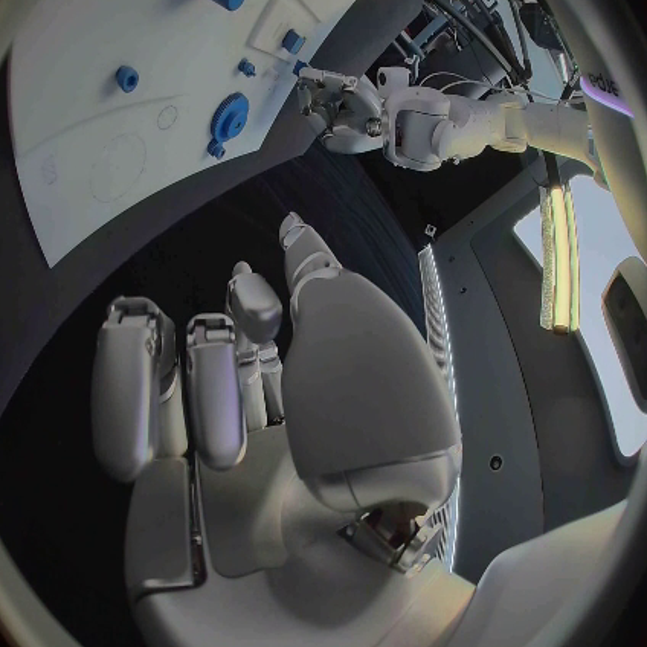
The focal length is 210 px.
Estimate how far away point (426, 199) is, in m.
2.126
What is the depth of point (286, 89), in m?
0.279
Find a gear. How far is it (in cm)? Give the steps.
Position in the image: (229, 118)
Endpoints: (219, 141), (242, 94)
Span in the image = sqrt((242 - 219)^2 + (141 - 94)^2) = 52 px
Physical span ≈ 5.8 cm
Distance = focal length * physical span / span in the image = 210 * 5.8 / 52 = 23.4 cm
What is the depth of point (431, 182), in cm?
203.9
